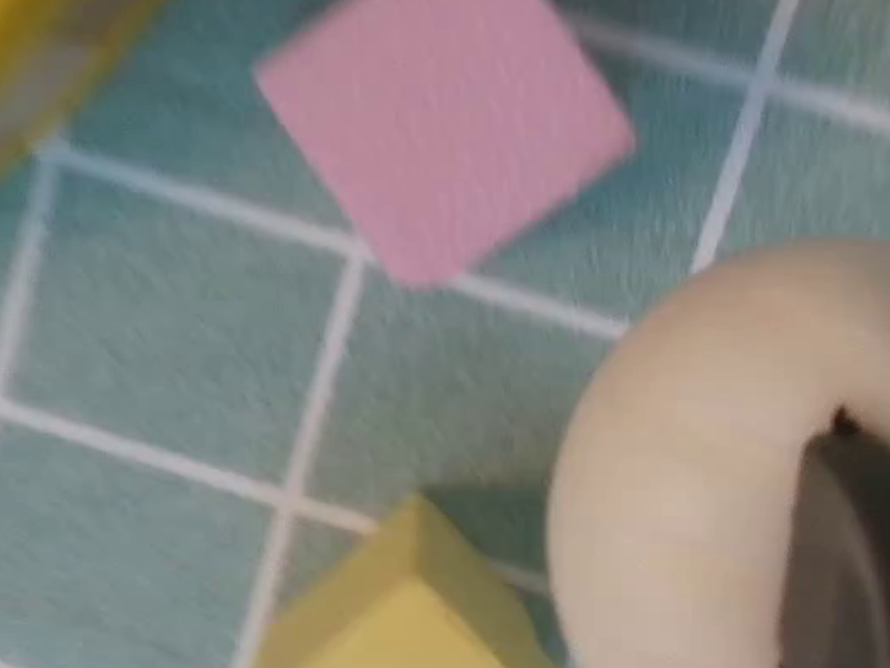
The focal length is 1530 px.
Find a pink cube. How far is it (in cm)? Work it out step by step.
Position in the image: (440, 98)
Edge pixels: (328, 185), (561, 19)
Size in pixels = √((561 - 328)² + (185 - 19)²) = 286 px
Physical size ≈ 3.5 cm
Distance = focal length · physical size / size in pixels = 1530 · 3.5 / 286 = 18.7 cm
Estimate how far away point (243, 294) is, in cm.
22.9
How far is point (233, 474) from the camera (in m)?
0.233
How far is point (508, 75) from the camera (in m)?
0.186
